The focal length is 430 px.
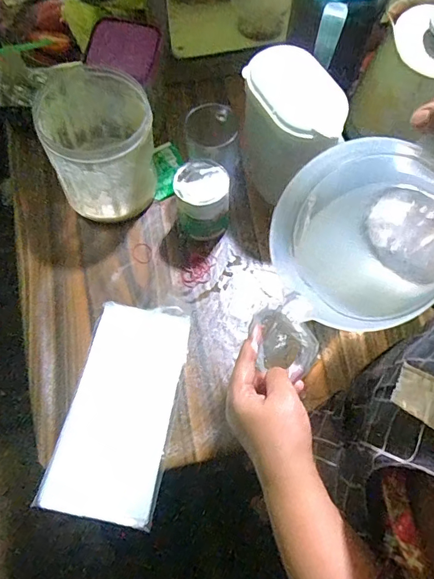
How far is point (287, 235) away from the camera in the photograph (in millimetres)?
422

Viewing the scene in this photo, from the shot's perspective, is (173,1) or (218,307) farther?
(173,1)

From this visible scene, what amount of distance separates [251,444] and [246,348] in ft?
0.28

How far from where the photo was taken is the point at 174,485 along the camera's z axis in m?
0.53

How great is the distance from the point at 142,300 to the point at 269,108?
0.30 metres

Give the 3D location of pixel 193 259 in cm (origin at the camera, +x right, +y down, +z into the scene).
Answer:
(-3.5, -4.5, 64.0)

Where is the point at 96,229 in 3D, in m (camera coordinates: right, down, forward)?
(-0.180, -0.090, 0.647)

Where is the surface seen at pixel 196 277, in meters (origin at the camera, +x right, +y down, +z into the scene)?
(-0.030, -0.017, 0.628)

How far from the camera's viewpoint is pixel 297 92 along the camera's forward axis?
519 millimetres

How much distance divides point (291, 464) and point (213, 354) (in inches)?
10.88

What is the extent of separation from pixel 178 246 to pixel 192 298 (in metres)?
0.09

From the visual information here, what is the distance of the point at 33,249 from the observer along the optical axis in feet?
1.99

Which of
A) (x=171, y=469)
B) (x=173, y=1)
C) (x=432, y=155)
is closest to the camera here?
(x=432, y=155)

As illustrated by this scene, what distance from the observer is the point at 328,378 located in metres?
0.58

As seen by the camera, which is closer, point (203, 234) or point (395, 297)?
point (395, 297)

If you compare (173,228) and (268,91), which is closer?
(268,91)

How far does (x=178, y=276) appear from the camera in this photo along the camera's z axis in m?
0.63

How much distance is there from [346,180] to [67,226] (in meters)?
0.39

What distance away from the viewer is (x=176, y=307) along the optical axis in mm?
606

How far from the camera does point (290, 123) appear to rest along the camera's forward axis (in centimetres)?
50.9

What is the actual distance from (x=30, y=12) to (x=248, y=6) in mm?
368

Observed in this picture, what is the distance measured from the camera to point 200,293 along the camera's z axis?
2.031 feet

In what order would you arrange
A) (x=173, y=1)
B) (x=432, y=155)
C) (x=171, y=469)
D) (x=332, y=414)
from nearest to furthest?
(x=432, y=155) < (x=332, y=414) < (x=171, y=469) < (x=173, y=1)
